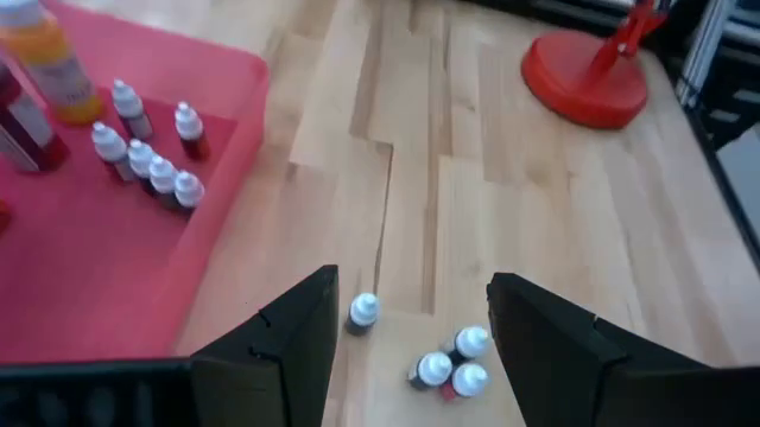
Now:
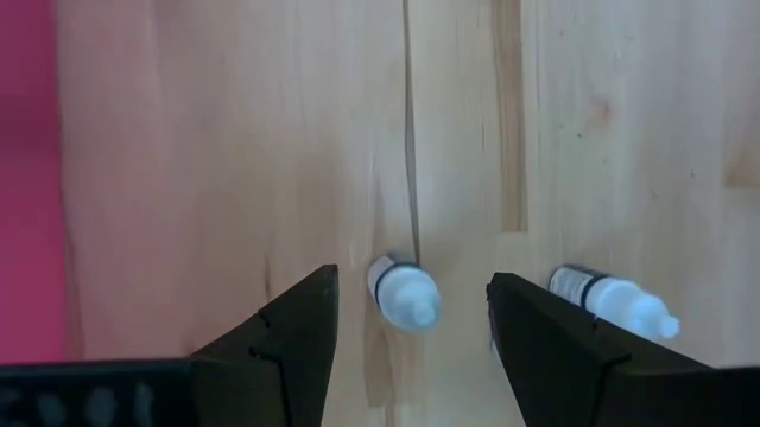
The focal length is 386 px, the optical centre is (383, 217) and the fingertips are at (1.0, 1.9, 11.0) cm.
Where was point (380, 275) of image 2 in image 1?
[353, 323]
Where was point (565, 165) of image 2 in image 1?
[455, 287]
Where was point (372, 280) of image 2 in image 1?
[349, 318]
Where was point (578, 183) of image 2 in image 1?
[462, 297]
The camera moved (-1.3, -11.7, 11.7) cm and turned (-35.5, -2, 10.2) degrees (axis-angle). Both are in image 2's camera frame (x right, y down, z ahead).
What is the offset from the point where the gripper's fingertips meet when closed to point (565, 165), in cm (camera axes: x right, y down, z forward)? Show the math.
Match in image 1: (455, 287)
Lens distortion: small
Corrected for the turn = (455, 287) rotated by (35.5, 2, -10.2) degrees = (466, 18)
Disparity in y = 18 − 165 = -147 px
Pixels from centre = 18 − 217 = -199 px
Depth = (focal length × move down − pixels from centre × move ahead) / disparity = (386 × (-11.7) − (-199) × 11.7) / (-147) = (-4516.2 − (-2328.3)) / (-147) = -2187.9 / (-147) = 14.9 cm
Right of the camera = (x − centre x) × depth / focal length = (565 − 383) × 14.9 / 386 = 7.0 cm
Down from the camera = (y − centre y) × depth / focal length = (165 − 217) × 14.9 / 386 = -2.0 cm
Offset = (right, down, depth) − fingertips = (7.0, -2.0, 14.9) − (1.0, 1.9, 11.0) = (6.0, -3.9, 3.9) cm
Is that point where the fingertips would close? no
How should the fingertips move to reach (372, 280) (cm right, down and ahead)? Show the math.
Match in image 1: (349, 318)
Lens distortion: small
Corrected for the turn = (349, 318) rotated by (35.5, 2, -10.2) degrees = (359, 75)
Disparity in y = 75 − 280 = -205 px
Pixels from centre = 75 − 217 = -142 px
Depth = (focal length × move down − pixels from centre × move ahead) / disparity = (386 × (-11.7) − (-142) × 11.7) / (-205) = (-4516.2 − (-1661.4)) / (-205) = -2854.8 / (-205) = 13.9 cm
Right of the camera = (x − centre x) × depth / focal length = (372 − 383) × 13.9 / 386 = -0.4 cm
Down from the camera = (y − centre y) × depth / focal length = (280 − 217) × 13.9 / 386 = 2.3 cm
Offset = (right, down, depth) − fingertips = (-0.4, 2.3, 13.9) − (1.0, 1.9, 11.0) = (-1.4, 0.4, 2.9) cm
Is that point where the fingertips would close? no
